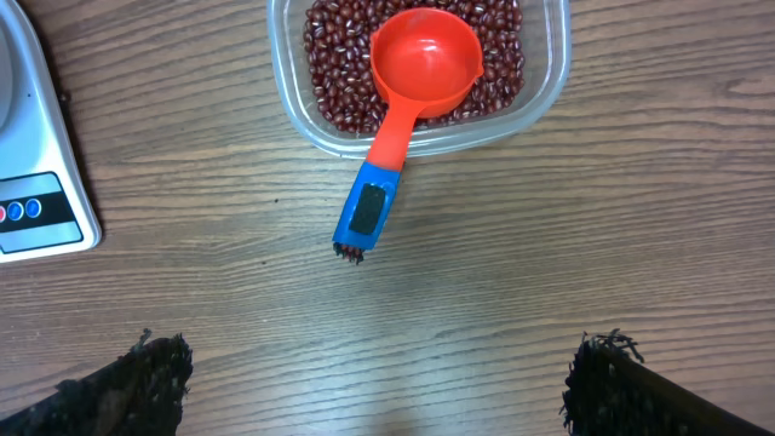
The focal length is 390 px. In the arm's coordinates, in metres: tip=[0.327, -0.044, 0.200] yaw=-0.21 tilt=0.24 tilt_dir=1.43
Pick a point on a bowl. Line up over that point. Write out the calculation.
Bowl: at (545, 35)
Spot straight below the gripper: (390, 211)
Offset right in the picture ≈ 0.084 m
Offset up in the picture ≈ 0.110 m
Picture right, in the arm's axes = (cos(yaw), sin(yaw)) = (cos(-0.21), sin(-0.21)) = (0.978, -0.208)
Picture up, in the arm's axes = (-sin(yaw), cos(yaw)) = (0.208, 0.978)
Move = offset right · picture right + offset up · picture up = 0.084 · (0.978, -0.208) + 0.110 · (0.208, 0.978) = (0.105, 0.090) m
Target = tip + move = (0.327, -0.044) + (0.105, 0.090) = (0.432, 0.046) m
Length of the move = √(0.105² + 0.090²) = 0.138 m
Lined up to begin with (within 0.02 m)? 0.138 ≥ 0.02, so no
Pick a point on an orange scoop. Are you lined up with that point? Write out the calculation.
Orange scoop: at (426, 49)
Spot straight below the gripper: (390, 211)
Offset right in the picture ≈ 0.022 m
Offset up in the picture ≈ 0.110 m
Picture right, in the arm's axes = (cos(yaw), sin(yaw)) = (cos(-0.21), sin(-0.21)) = (0.978, -0.208)
Picture up, in the arm's axes = (-sin(yaw), cos(yaw)) = (0.208, 0.978)
Move = offset right · picture right + offset up · picture up = 0.022 · (0.978, -0.208) + 0.110 · (0.208, 0.978) = (0.044, 0.103) m
Target = tip + move = (0.327, -0.044) + (0.044, 0.103) = (0.371, 0.059) m
Length of the move = √(0.044² + 0.103²) = 0.112 m
Lined up (within 0.02 m)? 0.112 ≥ 0.02, so no
